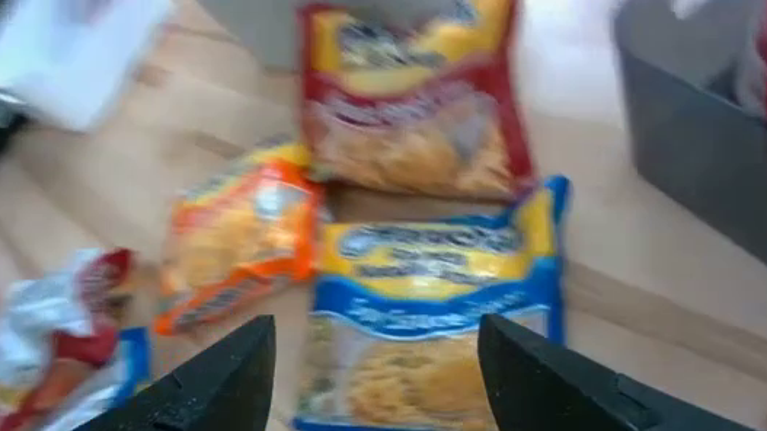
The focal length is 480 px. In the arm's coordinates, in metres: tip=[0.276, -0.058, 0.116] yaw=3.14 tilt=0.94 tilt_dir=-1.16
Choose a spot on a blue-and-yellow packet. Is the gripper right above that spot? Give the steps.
Blue-and-yellow packet: at (427, 328)
Where the gripper would land: (503, 418)
Offset right in the picture ≈ -0.018 m
Offset up in the picture ≈ 0.031 m
Picture right, in the arm's axes = (cos(yaw), sin(yaw)) = (cos(3.14), sin(3.14)) = (-1.000, 0.002)
Picture up, in the arm's axes = (-sin(yaw), cos(yaw)) = (-0.002, -1.000)
Move = offset right × picture right + offset up × picture up = -0.018 × (-1.000, 0.002) + 0.031 × (-0.002, -1.000) = (0.018, -0.031) m
New position = tip + move = (0.276, -0.058) + (0.018, -0.031) = (0.294, -0.089) m
Length of the move = √(0.018² + (-0.031)²) = 0.036 m
Lined up (within 0.02 m)? 0.036 ≥ 0.02, so no
